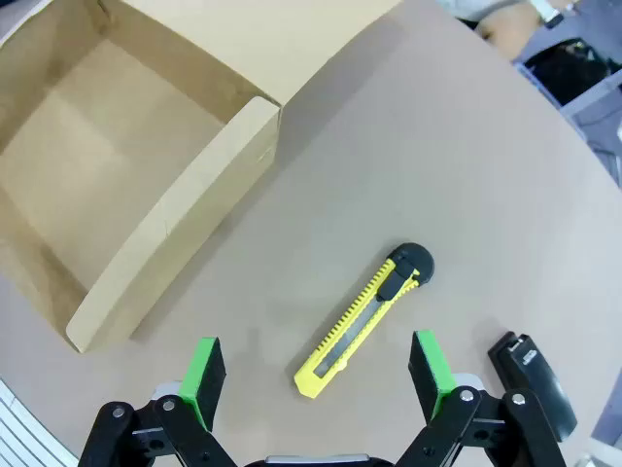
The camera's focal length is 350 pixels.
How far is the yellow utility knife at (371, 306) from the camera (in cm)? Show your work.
Real span ≈ 14.5 cm
Edges: (296, 384), (426, 250)
Span in the image = √((426 - 296)² + (384 - 250)²) = 187 px
Distance from the camera = focal length × real span / span in the image = 350 × 14.5 / 187 = 27.1 cm
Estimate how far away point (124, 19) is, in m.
0.213
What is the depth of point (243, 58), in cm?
19.5
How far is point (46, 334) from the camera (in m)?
0.226
